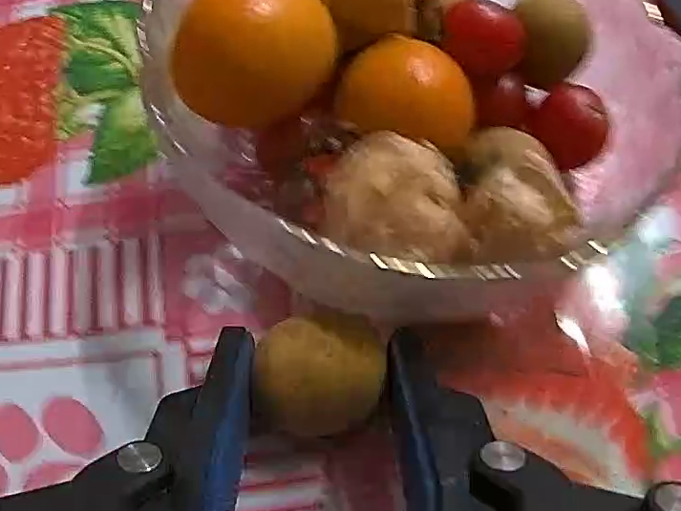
1. which way does the tan round fruit @ [319, 368] need to move to get to the red cherry tomato @ [568, 122]? left or right?
right
2. Looking at this image, is the tan round fruit @ [319, 368] too wide for a gripper whose fingers open to 39 mm?
No
3. Please state whether the tan round fruit @ [319, 368] is down or up from the red cherry tomato @ [568, 122] in the image frame.
down
